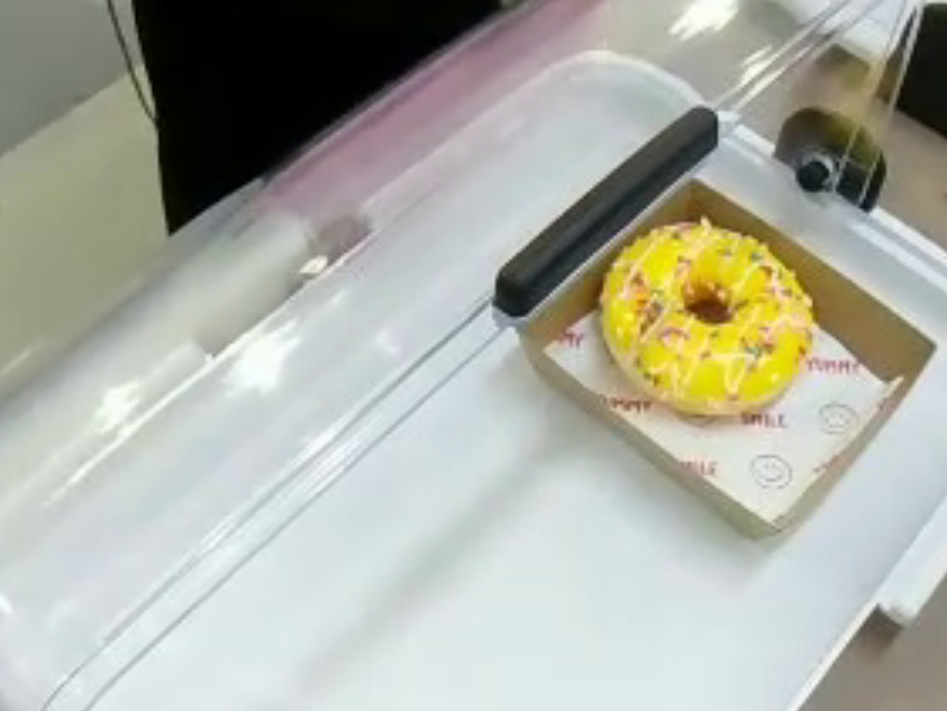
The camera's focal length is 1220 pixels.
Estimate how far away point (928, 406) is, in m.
0.54
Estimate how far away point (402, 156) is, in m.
0.36
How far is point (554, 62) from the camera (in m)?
0.39
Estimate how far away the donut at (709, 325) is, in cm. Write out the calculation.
Actual span ~ 9.0 cm
Opposite edges: (612, 273), (799, 366)
Apparent span = sqrt((799 - 612)**2 + (366 - 273)**2) = 209 px
Distance from the camera = focal length * actual span / apparent span = 1220 * 9.0 / 209 = 52.5 cm
